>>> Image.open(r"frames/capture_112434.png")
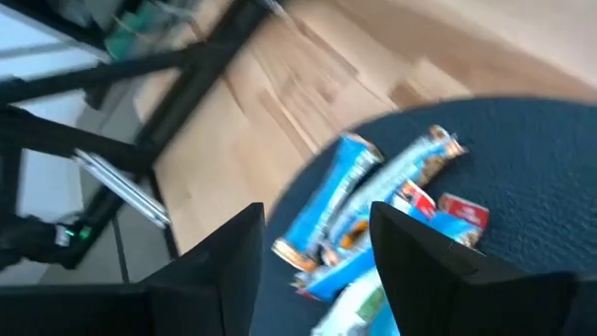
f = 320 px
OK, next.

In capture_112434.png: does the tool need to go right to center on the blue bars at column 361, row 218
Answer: Yes
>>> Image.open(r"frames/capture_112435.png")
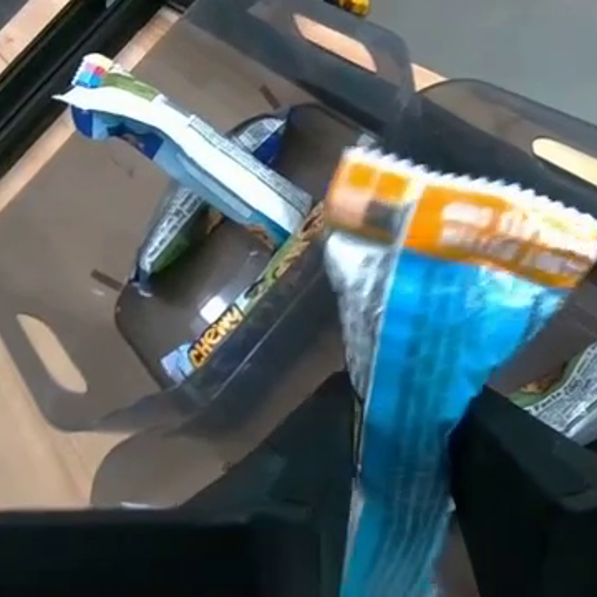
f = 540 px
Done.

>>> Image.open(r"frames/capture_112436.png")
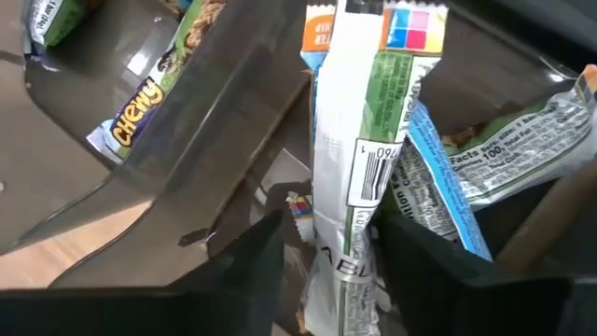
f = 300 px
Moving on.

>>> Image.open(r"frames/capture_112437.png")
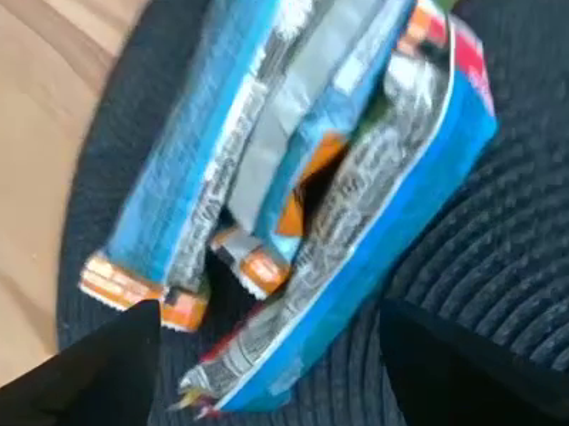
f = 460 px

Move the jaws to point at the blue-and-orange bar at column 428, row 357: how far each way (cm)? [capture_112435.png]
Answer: Jog 0 centimetres to the right and 2 centimetres up.
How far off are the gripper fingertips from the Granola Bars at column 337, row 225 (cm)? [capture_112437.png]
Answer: My estimate: 3 centimetres.
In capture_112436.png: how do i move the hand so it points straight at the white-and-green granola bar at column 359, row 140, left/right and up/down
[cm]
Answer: 1 centimetre to the right and 3 centimetres up in the tool frame.
